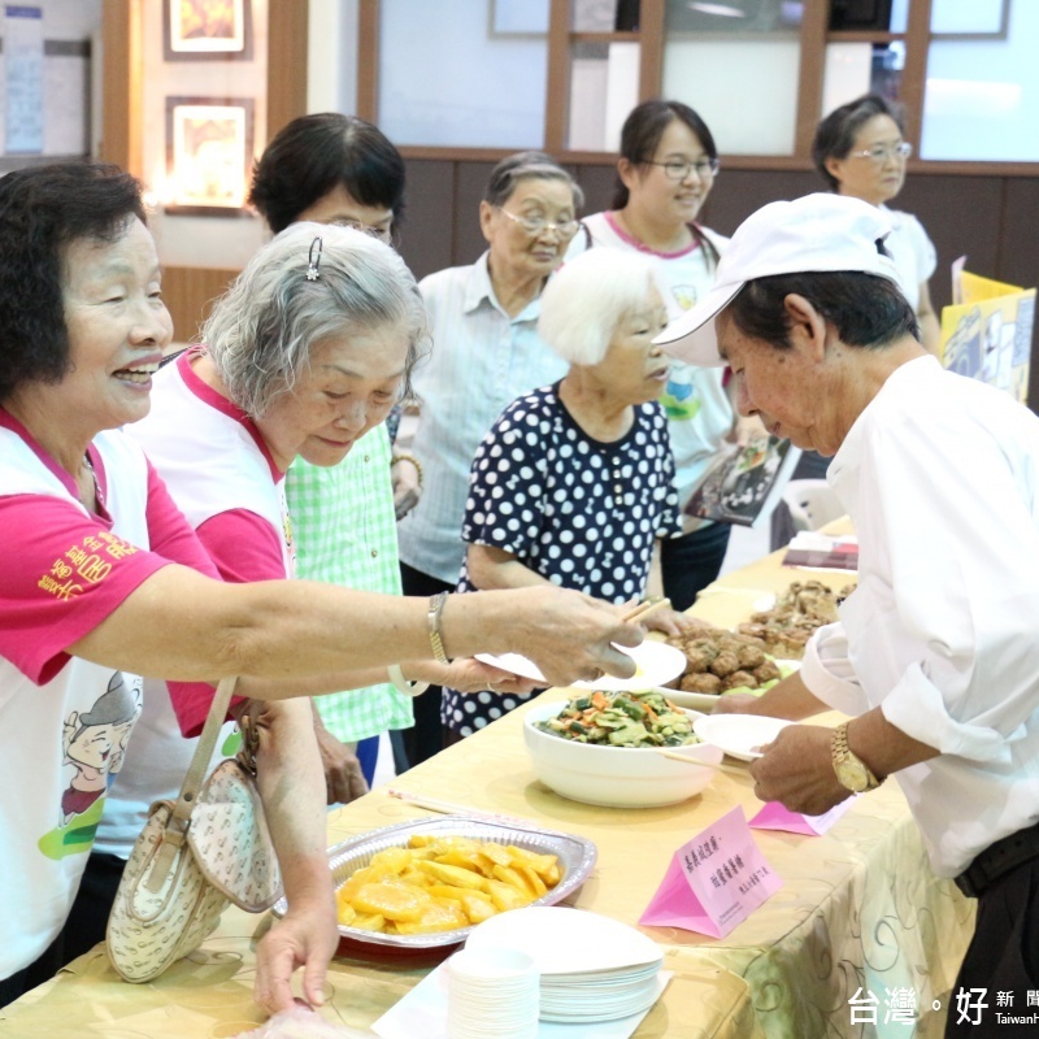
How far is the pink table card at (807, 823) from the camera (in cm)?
218.6
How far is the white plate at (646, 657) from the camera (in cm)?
258.2
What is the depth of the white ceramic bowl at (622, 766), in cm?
217.3
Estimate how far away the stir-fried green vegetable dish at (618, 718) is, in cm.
224.2
